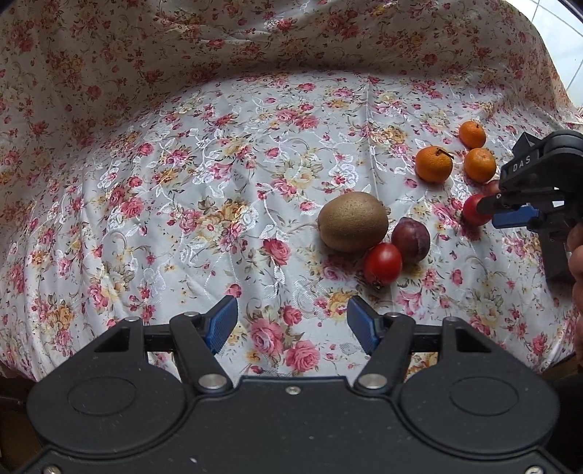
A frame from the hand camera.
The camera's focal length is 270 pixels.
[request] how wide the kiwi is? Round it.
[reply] Roughly 0.06 meters.
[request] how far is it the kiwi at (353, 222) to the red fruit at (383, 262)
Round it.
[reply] Roughly 0.04 meters.
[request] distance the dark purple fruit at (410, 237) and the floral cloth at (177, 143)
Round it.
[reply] Roughly 0.29 meters.
